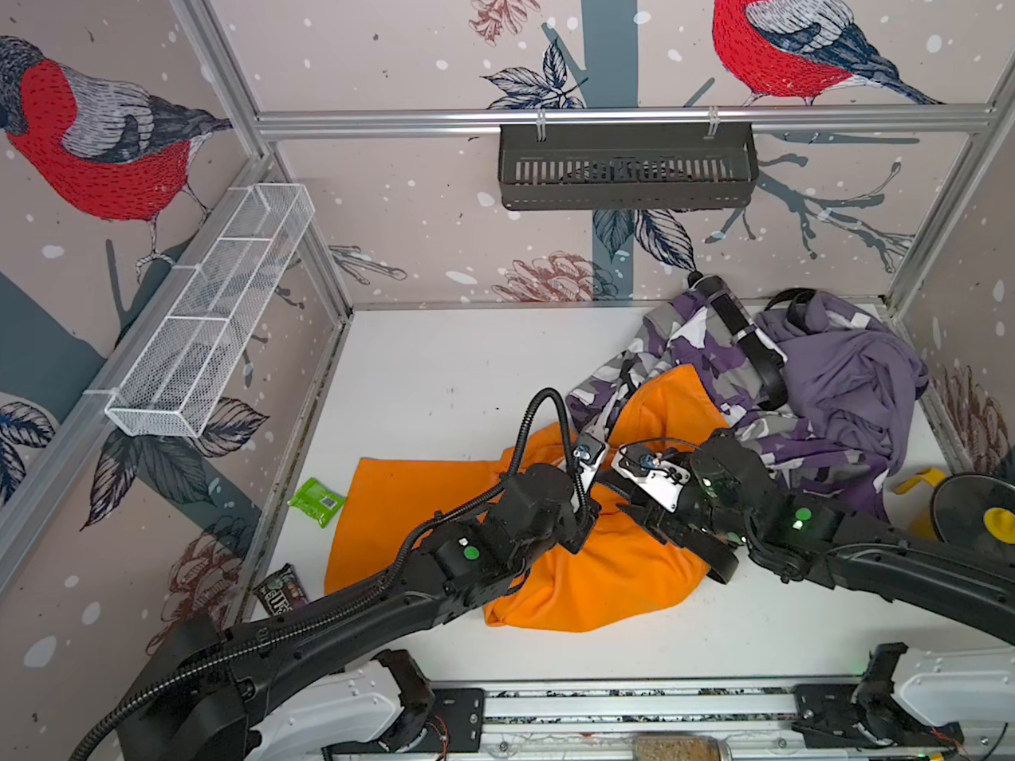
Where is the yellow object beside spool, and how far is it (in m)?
(933, 476), 0.849 m
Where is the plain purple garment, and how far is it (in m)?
(855, 385), 1.013 m
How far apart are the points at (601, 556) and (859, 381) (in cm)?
55.1
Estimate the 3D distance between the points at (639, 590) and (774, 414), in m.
0.375
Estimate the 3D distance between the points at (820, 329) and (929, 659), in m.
0.623
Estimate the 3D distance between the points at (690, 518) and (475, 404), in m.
0.524
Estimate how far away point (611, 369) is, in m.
1.112
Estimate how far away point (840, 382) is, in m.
1.019
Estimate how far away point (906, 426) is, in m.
0.958
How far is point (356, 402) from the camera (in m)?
1.076
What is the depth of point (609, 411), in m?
0.977
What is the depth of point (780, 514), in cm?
62.0
